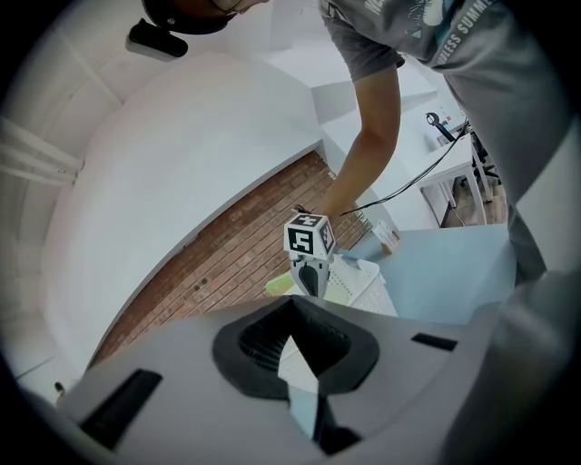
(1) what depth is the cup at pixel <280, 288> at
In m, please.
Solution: ~0.553 meters
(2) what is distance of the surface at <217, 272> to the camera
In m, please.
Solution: ~0.717 meters
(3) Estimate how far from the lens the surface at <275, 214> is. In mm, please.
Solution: ~793 millimeters
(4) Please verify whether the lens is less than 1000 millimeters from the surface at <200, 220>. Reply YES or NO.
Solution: YES
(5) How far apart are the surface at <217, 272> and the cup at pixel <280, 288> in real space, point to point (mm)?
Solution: ~415 millimeters
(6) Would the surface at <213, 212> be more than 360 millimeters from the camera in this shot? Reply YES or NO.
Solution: YES
